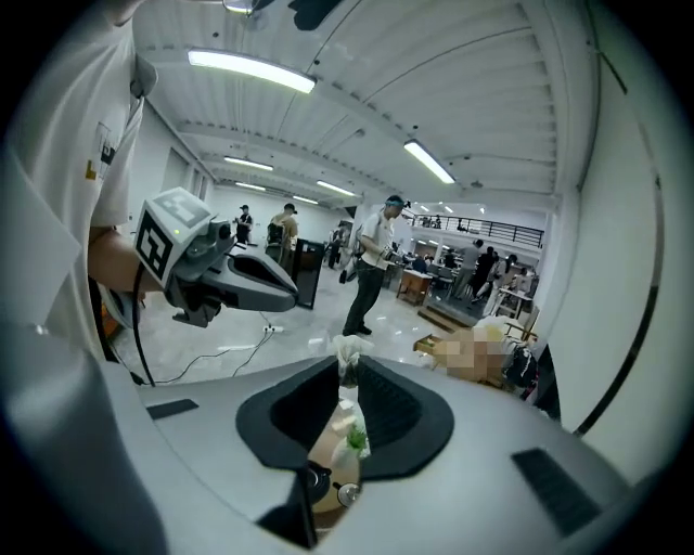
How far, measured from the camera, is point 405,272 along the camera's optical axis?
12.846 ft

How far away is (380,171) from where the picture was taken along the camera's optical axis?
3.30 m

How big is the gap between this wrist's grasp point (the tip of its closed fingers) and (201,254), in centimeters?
17.5

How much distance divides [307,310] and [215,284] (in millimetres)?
2515

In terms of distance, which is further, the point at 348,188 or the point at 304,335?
the point at 348,188

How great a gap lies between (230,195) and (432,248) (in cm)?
713.1

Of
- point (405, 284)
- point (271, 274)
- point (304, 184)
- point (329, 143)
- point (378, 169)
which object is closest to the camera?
point (271, 274)

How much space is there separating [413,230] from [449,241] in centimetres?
121.9

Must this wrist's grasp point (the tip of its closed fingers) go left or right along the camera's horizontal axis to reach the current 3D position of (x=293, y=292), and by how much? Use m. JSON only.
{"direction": "left", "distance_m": 0.060}

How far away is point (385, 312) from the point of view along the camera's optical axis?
314.1 cm

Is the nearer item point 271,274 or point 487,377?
point 271,274

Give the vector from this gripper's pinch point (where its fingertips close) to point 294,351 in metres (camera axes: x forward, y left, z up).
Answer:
(1.493, 0.574, -0.748)

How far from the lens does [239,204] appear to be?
187.19 inches

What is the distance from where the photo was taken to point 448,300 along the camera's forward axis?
3.86 meters

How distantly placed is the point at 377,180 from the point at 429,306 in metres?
3.35

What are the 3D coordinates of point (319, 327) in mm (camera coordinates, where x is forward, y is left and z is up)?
(2153, 408, -704)

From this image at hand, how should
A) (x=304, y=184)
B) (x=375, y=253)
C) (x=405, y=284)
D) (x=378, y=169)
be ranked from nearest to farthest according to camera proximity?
1. (x=375, y=253)
2. (x=378, y=169)
3. (x=405, y=284)
4. (x=304, y=184)

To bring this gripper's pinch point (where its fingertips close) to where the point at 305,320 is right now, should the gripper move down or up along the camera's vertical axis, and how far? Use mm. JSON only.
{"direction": "down", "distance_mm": 576}

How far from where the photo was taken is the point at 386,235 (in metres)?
1.84

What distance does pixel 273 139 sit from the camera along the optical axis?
2.50m

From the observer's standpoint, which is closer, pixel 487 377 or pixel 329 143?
pixel 487 377

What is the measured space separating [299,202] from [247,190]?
192.3cm

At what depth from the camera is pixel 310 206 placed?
512.8 cm

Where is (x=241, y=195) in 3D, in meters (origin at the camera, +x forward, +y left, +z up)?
(4.704, 3.709, 2.769)

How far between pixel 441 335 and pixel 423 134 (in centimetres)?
318.8

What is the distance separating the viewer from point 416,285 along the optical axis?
12.117 feet

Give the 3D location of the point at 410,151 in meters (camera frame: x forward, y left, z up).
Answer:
(1.732, -0.783, 1.605)
